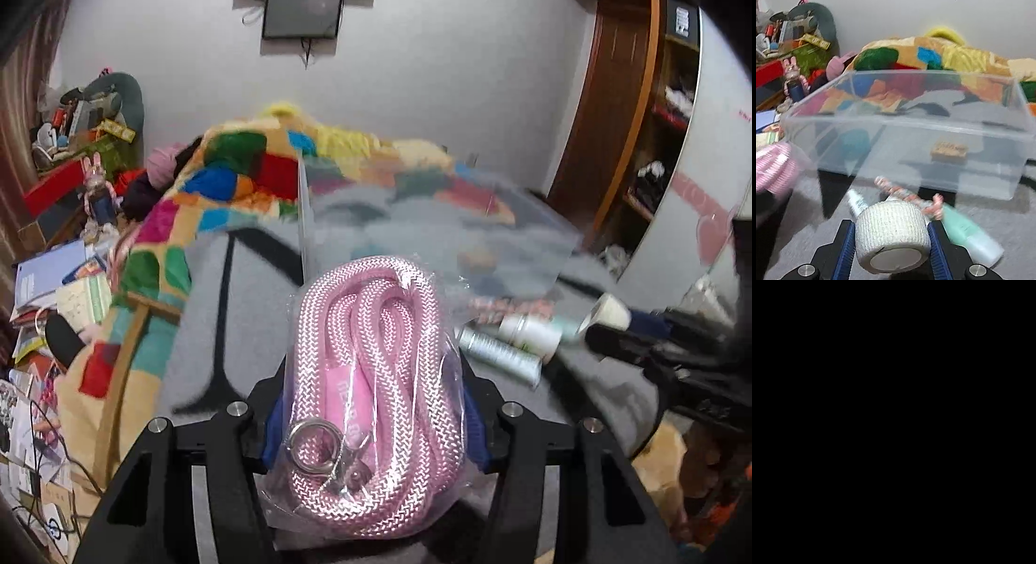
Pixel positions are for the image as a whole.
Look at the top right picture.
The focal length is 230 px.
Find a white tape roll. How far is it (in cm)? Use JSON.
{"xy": [892, 238], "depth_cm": 9.6}
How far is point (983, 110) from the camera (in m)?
0.301
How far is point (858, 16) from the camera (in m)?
1.521
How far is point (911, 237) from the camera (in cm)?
9.7
